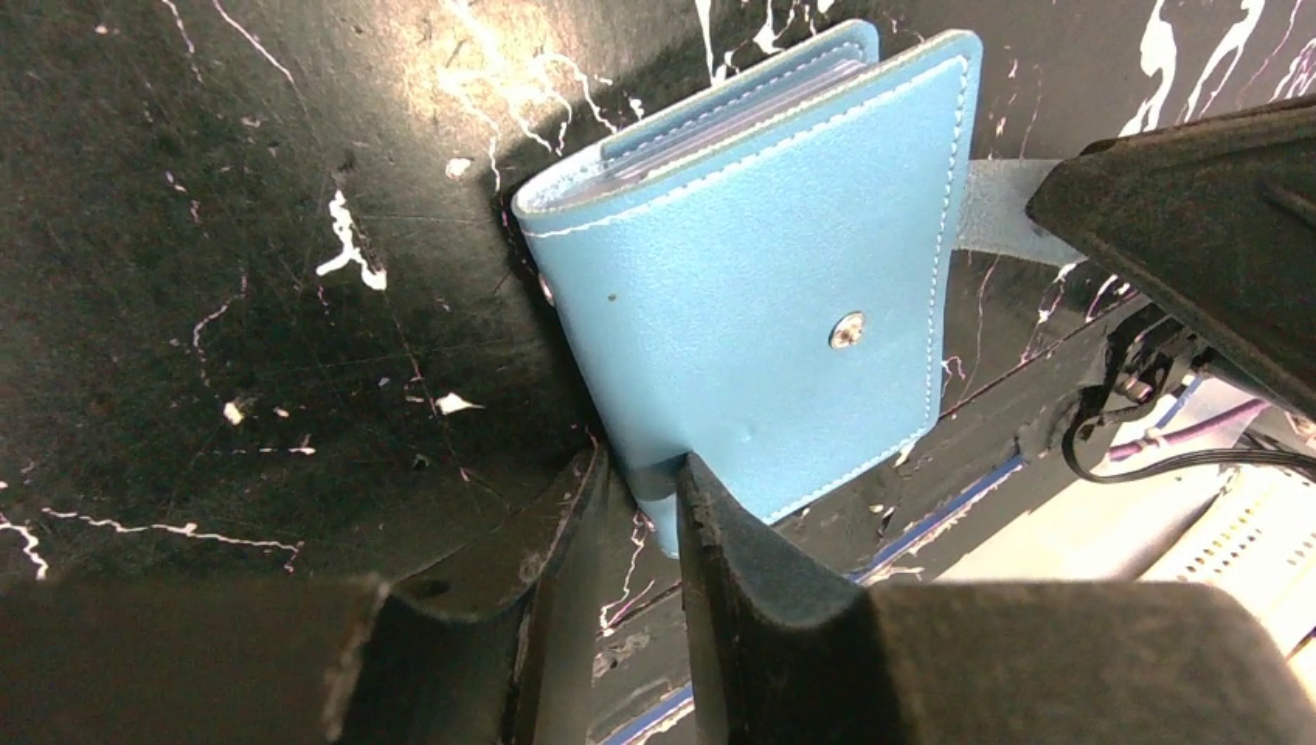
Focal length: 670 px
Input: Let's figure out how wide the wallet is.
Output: 7.8 cm
